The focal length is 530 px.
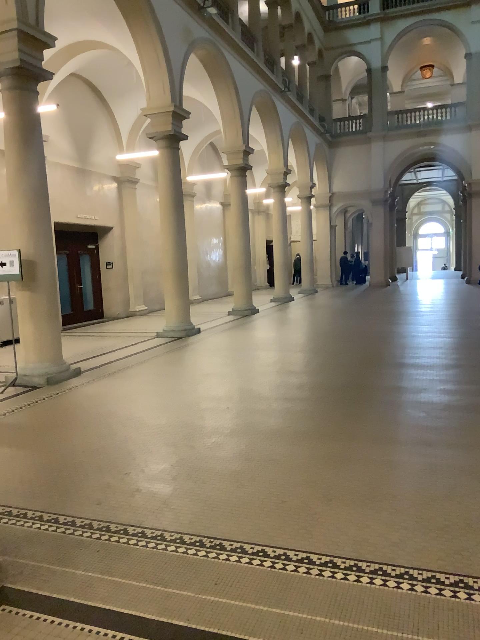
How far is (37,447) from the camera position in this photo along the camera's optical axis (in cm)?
453

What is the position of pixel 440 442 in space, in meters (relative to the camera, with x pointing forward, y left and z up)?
(4.22, -1.60, -1.03)

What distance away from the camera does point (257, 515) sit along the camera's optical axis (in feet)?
10.6

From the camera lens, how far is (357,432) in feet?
15.0

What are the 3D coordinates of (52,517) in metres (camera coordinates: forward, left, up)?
(3.31, 1.16, -1.27)

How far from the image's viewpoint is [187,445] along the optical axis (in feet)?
14.7

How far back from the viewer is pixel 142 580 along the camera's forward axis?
2.62m

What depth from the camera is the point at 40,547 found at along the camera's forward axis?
117 inches

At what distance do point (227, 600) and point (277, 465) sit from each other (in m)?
1.60

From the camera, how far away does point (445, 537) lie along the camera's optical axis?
2891 millimetres

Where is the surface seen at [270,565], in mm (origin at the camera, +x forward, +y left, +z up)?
(2697, -158, -1281)

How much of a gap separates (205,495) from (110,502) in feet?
2.04

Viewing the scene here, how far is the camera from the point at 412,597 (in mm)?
2410

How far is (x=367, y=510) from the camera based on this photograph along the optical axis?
3.24 metres
